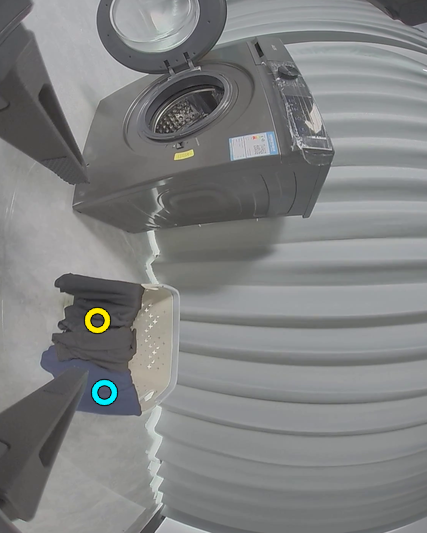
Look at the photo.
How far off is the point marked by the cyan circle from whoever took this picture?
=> About 41.1 cm
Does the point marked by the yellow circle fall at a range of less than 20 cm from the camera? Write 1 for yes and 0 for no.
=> 0
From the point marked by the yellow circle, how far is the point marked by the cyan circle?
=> About 19.7 cm
